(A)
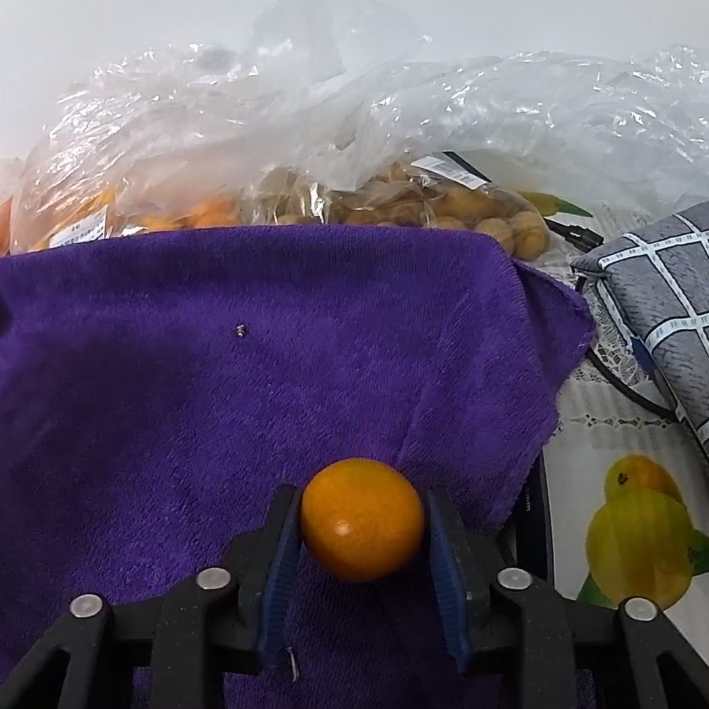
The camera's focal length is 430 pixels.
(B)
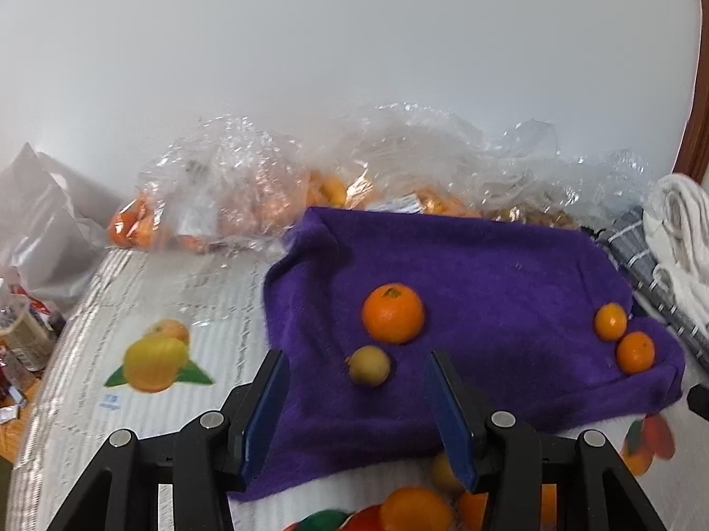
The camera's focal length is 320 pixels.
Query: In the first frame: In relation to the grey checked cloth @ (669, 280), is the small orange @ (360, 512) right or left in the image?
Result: Left.
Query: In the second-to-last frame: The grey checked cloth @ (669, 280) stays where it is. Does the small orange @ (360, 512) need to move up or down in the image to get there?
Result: Up.
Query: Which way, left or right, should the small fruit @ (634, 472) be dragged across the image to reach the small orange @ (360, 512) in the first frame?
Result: Left.
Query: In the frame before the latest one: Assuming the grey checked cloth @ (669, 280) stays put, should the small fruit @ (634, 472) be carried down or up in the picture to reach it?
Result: Up.
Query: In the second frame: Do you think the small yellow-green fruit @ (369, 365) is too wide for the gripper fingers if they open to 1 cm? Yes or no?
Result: Yes.
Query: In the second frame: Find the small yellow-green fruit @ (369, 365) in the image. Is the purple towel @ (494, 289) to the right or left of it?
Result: Right.
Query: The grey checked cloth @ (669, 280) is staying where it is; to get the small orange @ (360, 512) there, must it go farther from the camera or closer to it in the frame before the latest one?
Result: Farther.
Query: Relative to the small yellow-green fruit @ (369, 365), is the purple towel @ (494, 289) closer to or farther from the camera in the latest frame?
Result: Farther.
